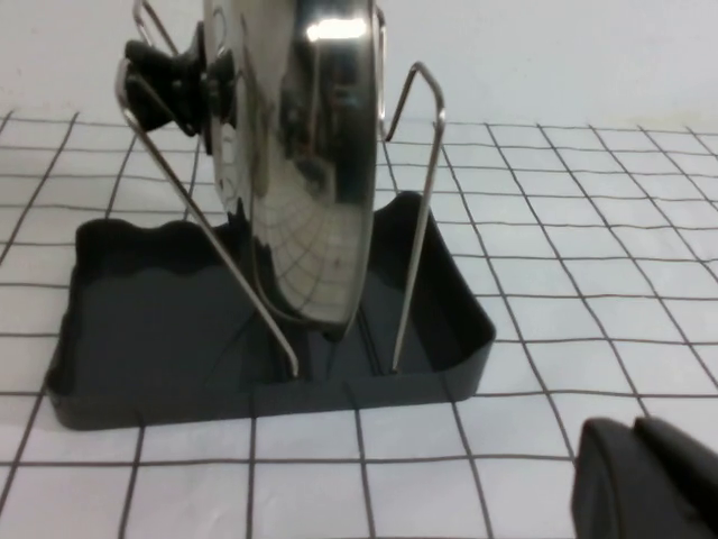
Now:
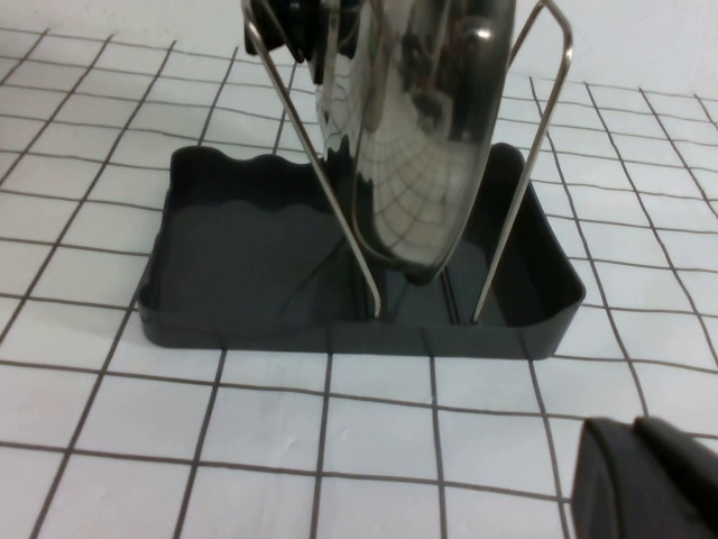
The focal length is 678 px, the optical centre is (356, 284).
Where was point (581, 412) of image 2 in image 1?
[506, 450]
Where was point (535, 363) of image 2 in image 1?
[458, 404]
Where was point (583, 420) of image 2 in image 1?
[508, 456]
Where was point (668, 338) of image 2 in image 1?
[582, 365]
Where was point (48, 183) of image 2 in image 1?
out of view
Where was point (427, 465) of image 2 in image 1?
[359, 522]
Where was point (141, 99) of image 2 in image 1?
[45, 174]
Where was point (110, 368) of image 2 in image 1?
[23, 459]
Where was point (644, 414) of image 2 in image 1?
[565, 444]
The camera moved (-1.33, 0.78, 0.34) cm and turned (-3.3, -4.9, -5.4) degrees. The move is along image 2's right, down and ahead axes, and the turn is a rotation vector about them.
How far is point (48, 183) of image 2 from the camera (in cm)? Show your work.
Same point in image 1: out of view, so can't triangulate
Depth by eye ≈ 40.3 cm
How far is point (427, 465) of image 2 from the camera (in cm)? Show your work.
Same point in image 1: (359, 522)
Lens distortion: small
With the camera's turn undone = (359, 522) rotated by (3.3, 4.9, 5.4) degrees = (396, 482)
Parallax in x = 396 - 427 = -31 px
Pixels from centre = 396 - 356 = 40 px
Depth = (focal length · move right - pixels from centre · move ahead) / parallax = (678 · (-1.33) - 40 · 0.34) / (-31) = (-901.74 - 13.6) / (-31) = -915.34 / (-31) = 29.5 cm
